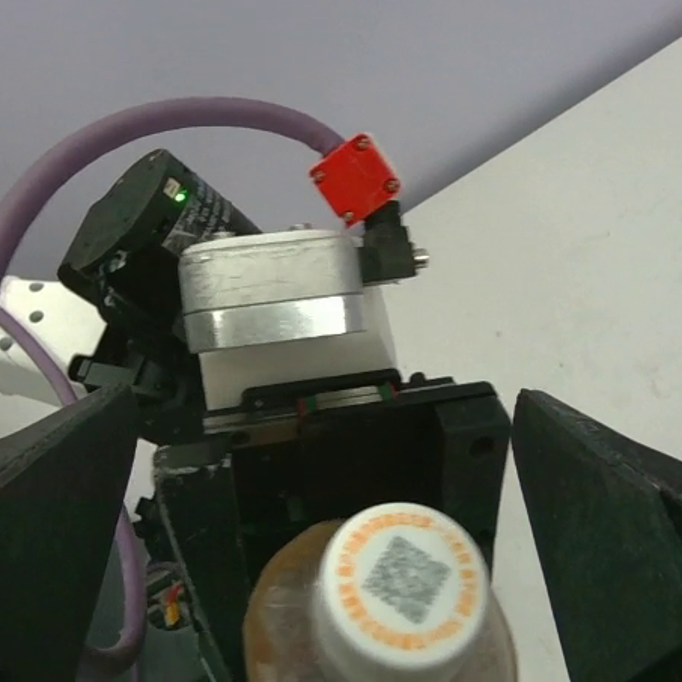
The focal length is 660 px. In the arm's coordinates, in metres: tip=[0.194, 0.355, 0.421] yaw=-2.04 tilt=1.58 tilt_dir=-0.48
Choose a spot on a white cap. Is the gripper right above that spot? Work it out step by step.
White cap: pixel (404, 584)
Where the gripper would land: below the image
Error right in the image ≈ 0.018 m
Error up in the image ≈ -0.046 m, after correcting for the viewing angle (in raw pixels, the point is above the landing spot)
Image right, in the arm's axes = (cos(yaw), sin(yaw)) = (cos(-2.04), sin(-2.04)) = (-0.452, -0.892)
Image up, in the arm's axes = (-sin(yaw), cos(yaw)) = (0.892, -0.452)
Move = error right * image right + error up * image up = 0.018 * (-0.452, -0.892) + (-0.046) * (0.892, -0.452) = (-0.049, 0.005) m
Target = tip + move = (0.194, 0.355) + (-0.049, 0.005) = (0.145, 0.360) m
Distance to move = sqrt((-0.049)^2 + 0.005^2) = 0.049 m
Lined up (within 0.02 m)? 0.049 >= 0.02, so no
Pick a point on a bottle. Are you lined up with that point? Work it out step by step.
Bottle: pixel (374, 610)
Where the gripper would land: below the image
Error right in the image ≈ 0.013 m
Error up in the image ≈ -0.050 m, after correcting for the viewing angle (in raw pixels, the point is above the landing spot)
Image right, in the arm's axes = (cos(yaw), sin(yaw)) = (cos(-2.04), sin(-2.04)) = (-0.452, -0.892)
Image up, in the arm's axes = (-sin(yaw), cos(yaw)) = (0.892, -0.452)
Move = error right * image right + error up * image up = 0.013 * (-0.452, -0.892) + (-0.050) * (0.892, -0.452) = (-0.050, 0.011) m
Target = tip + move = (0.194, 0.355) + (-0.050, 0.011) = (0.144, 0.366) m
Distance to move = sqrt((-0.050)^2 + 0.011^2) = 0.051 m
Lined up (within 0.02 m)? 0.051 >= 0.02, so no
